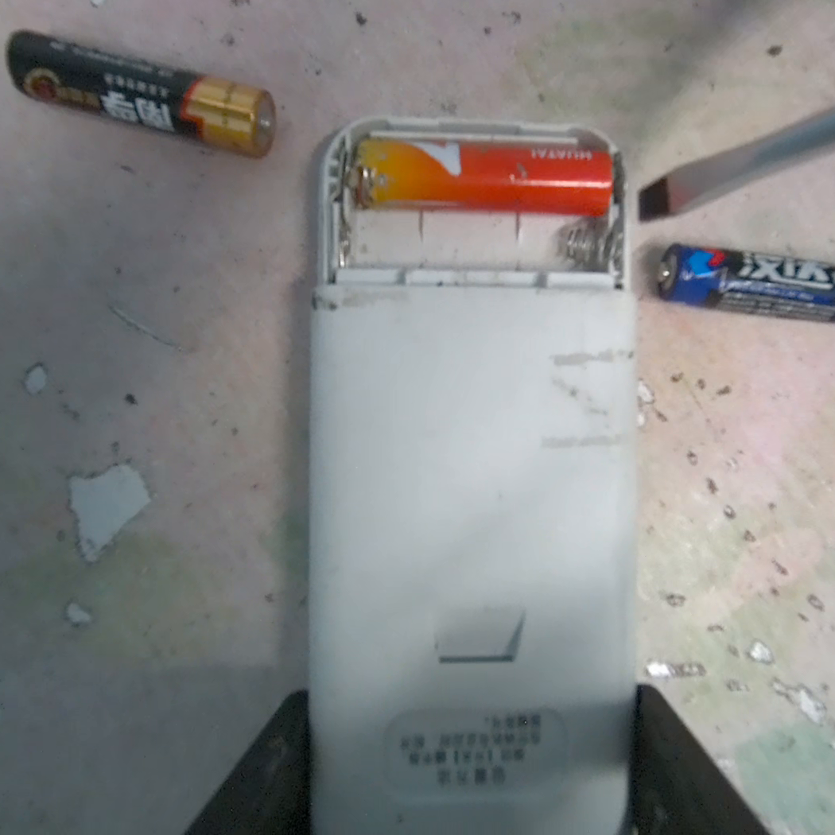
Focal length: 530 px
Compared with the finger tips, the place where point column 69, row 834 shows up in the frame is lower.
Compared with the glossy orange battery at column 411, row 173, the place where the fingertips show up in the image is lower.
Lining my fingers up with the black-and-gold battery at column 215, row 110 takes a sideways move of 1.7 in to the left.
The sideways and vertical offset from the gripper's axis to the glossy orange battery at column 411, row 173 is 0.3 in to the left and 3.1 in up.
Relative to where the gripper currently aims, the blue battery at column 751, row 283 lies 2.0 in to the right and 2.5 in up.
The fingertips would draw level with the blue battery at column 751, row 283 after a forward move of 1.3 in.
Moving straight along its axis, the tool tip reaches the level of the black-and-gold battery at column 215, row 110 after 1.7 in.
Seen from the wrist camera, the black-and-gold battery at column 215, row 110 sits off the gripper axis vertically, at 3.5 in up.
